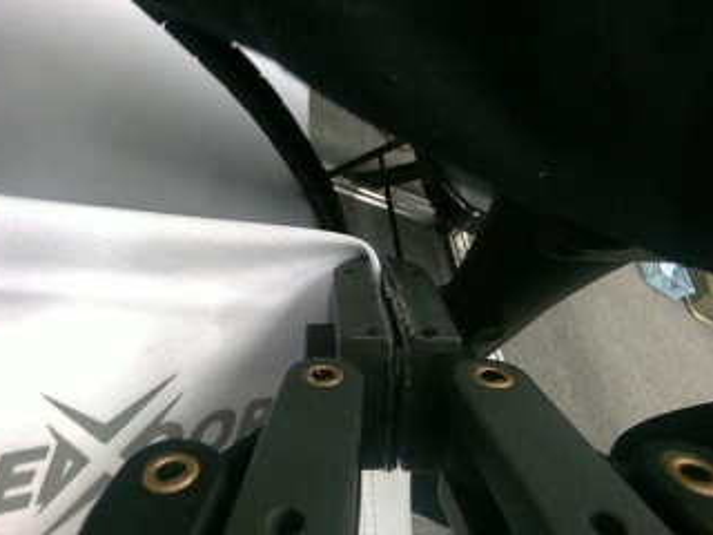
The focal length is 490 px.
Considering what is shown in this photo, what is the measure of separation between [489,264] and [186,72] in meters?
0.196

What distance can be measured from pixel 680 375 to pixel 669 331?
0.215 m

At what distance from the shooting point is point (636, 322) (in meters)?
1.784

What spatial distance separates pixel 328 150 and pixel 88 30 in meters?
1.255

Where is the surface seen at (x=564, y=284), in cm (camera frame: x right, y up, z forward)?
(12.2, -1.0, 29.1)

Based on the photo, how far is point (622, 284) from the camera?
1.889 m

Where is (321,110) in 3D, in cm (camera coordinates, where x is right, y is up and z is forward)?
(-10.9, 48.5, 149.1)

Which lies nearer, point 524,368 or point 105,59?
point 105,59

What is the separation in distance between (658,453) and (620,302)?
1.970m

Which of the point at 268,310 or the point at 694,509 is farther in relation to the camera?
the point at 268,310

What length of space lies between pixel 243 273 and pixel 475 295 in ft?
0.664

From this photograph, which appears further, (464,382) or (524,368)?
(524,368)

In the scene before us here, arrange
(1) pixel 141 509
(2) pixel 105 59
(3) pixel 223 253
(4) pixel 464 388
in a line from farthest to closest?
(2) pixel 105 59 > (3) pixel 223 253 > (4) pixel 464 388 > (1) pixel 141 509

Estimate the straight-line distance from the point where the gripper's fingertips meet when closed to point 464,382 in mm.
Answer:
44

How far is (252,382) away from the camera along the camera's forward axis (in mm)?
148

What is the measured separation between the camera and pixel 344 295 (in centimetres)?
10.3

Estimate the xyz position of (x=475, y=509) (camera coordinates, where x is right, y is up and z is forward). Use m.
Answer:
(0.017, -0.035, 0.070)

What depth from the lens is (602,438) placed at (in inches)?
51.87

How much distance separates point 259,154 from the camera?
187mm

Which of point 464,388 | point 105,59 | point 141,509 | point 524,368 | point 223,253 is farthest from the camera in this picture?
point 524,368

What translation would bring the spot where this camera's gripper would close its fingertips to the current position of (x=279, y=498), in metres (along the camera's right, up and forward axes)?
(-0.013, -0.017, -0.063)

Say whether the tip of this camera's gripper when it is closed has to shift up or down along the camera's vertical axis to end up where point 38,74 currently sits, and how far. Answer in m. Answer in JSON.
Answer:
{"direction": "up", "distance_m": 0.069}

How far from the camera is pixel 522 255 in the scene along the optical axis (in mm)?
275

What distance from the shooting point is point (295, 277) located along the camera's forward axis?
0.149 m

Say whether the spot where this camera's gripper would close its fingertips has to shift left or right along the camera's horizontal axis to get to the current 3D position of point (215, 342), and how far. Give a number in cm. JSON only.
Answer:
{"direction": "left", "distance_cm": 4.7}

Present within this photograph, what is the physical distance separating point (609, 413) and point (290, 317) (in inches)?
59.01

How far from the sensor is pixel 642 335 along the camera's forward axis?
69.14 inches
